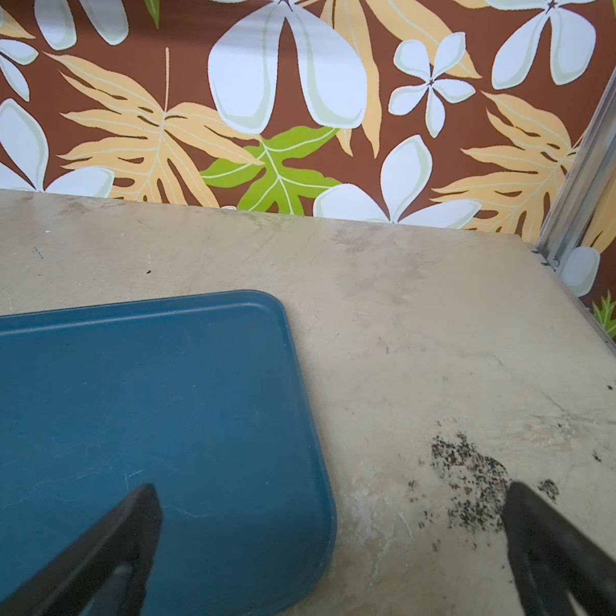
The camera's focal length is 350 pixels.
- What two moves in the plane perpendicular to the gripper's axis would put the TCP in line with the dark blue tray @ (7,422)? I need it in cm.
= left 20.0; down 6.7
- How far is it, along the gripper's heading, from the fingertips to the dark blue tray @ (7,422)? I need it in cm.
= 9.7
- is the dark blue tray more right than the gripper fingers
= no
